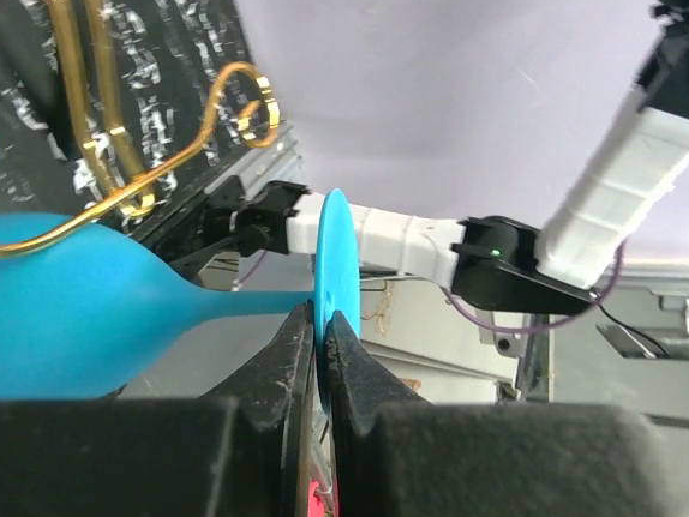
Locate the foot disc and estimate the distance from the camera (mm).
(335, 259), 153 mm
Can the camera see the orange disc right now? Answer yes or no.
no
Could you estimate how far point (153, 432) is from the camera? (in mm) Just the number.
32
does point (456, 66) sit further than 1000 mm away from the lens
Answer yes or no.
no
